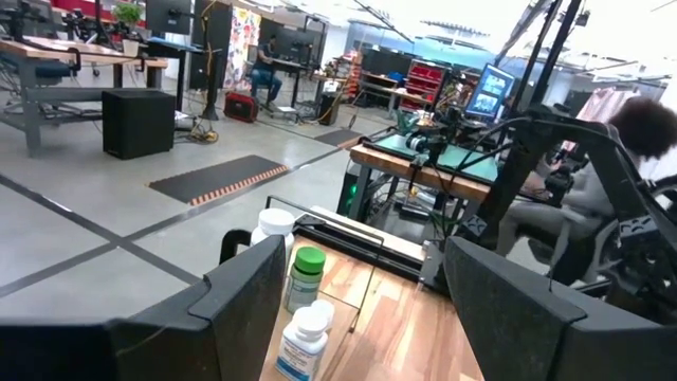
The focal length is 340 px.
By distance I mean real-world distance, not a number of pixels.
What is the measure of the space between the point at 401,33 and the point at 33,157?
460.2 centimetres

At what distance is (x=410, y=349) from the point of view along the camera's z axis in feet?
1.84

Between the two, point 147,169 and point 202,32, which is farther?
point 202,32

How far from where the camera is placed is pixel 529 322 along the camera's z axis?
0.07m

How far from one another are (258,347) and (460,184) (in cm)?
160.1

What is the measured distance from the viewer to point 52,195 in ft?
7.43

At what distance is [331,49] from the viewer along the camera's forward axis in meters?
5.41

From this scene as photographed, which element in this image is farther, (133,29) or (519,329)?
(133,29)

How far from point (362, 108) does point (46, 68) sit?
4.02m

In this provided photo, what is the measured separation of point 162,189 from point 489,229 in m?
2.64

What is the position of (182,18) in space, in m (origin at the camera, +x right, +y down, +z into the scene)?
(-1.712, -1.891, 3.672)

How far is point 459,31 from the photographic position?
4823 millimetres

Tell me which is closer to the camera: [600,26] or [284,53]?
[600,26]

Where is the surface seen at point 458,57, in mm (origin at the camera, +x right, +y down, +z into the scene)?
(1710, -1963, 4933)

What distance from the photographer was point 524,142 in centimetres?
59.0

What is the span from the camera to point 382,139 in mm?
2096

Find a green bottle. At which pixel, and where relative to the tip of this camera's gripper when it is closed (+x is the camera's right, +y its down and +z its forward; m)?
(307, 276), offset (-0.058, 0.101, 0.381)

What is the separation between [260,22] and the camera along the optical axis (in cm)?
515.4
